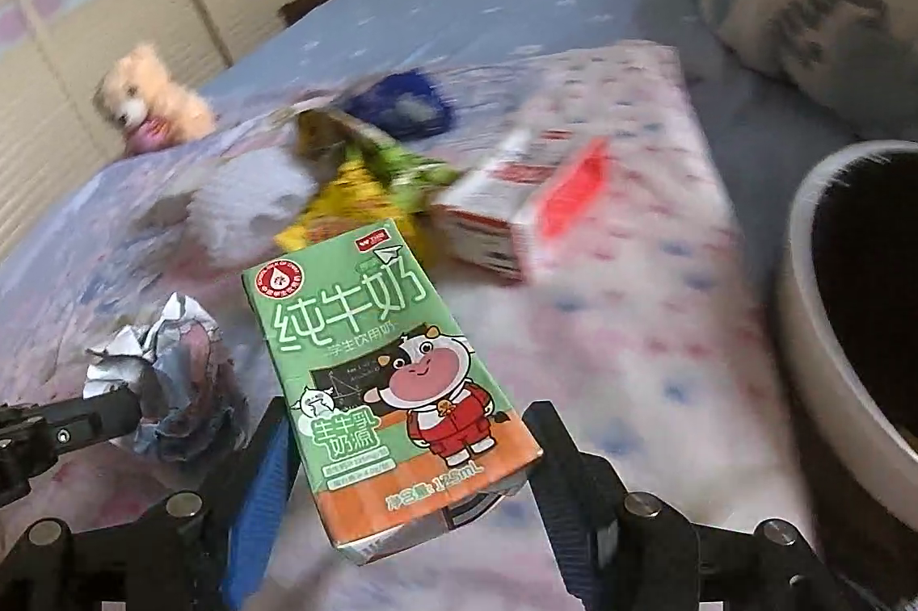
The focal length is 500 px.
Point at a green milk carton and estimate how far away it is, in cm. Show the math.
Pixel: (389, 378)
Opposite edges: (291, 421), (475, 355)
Span in the image = √((475 - 291)² + (421 - 355)²) = 195 px
True span ≈ 4.4 cm
Depth = focal length × true span / span in the image = 500 × 4.4 / 195 = 11.3 cm
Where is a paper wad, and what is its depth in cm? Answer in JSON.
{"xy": [183, 378], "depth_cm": 16.3}
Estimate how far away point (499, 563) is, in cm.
13.0
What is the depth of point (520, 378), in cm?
17.7
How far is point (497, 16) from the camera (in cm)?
79.6
